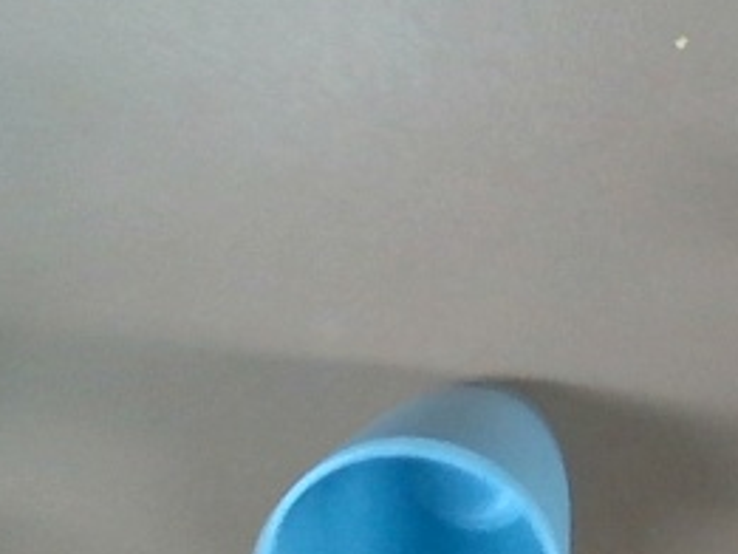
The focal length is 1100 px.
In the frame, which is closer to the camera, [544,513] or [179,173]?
[544,513]

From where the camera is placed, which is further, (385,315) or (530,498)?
(385,315)

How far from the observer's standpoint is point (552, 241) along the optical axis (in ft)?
1.14

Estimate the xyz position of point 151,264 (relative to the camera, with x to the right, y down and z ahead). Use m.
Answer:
(-0.070, -0.004, 0.383)

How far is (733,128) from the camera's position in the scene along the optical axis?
1.069 feet

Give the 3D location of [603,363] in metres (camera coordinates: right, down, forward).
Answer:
(0.076, 0.028, 0.348)

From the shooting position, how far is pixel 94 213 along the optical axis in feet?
1.26

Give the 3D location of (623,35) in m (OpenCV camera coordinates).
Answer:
(0.078, -0.074, 0.331)

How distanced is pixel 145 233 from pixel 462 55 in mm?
121

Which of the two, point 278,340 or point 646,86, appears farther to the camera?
point 278,340

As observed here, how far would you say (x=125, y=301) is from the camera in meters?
0.39

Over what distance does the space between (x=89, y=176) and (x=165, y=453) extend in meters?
0.10

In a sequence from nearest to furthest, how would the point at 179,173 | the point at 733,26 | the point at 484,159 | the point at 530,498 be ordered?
the point at 530,498, the point at 733,26, the point at 484,159, the point at 179,173

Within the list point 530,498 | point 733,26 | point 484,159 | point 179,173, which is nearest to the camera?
point 530,498

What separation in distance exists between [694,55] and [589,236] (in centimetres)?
6.5

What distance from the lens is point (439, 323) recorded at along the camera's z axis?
0.36m

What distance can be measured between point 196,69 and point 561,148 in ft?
0.39

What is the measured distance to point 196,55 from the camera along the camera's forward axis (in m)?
0.37

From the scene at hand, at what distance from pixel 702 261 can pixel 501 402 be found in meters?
0.08

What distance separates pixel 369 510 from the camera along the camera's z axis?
14.05 inches

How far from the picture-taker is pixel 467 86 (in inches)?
13.61

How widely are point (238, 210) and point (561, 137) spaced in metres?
0.11

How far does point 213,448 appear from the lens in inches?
15.27
